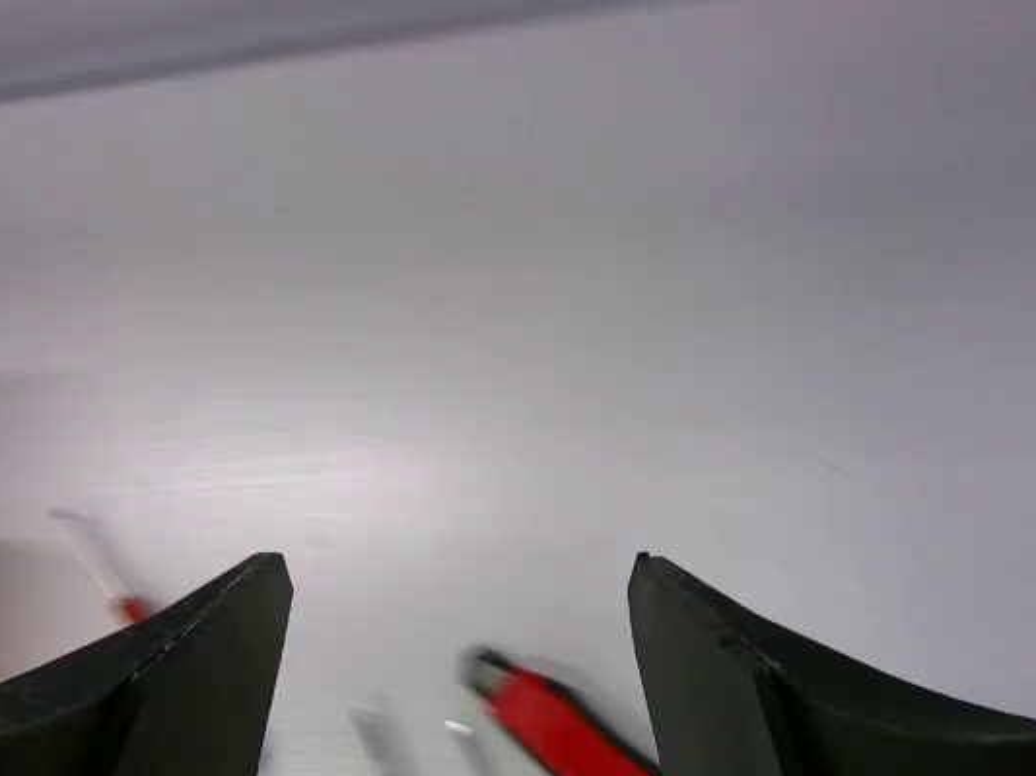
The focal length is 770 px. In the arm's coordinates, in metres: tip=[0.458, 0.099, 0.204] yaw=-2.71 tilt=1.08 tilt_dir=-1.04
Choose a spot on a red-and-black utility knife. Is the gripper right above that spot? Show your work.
Red-and-black utility knife: pixel (601, 769)
Going straight down, the gripper lands at: (545, 605)
Gap right in the image ~ 0.022 m
Gap up in the image ~ -0.065 m
Image right, in the arm's axes = (cos(yaw), sin(yaw)) = (cos(-2.71), sin(-2.71)) = (-0.908, -0.418)
Image up, in the arm's axes = (-sin(yaw), cos(yaw)) = (0.418, -0.908)
Move = gap right * image right + gap up * image up = 0.022 * (-0.908, -0.418) + (-0.065) * (0.418, -0.908) = (-0.047, 0.050) m
Target = tip + move = (0.458, 0.099) + (-0.047, 0.050) = (0.411, 0.149) m
Length of the move = sqrt((-0.047)**2 + 0.050**2) = 0.069 m
Lined up (within 0.02 m)? 0.069 >= 0.02, so no
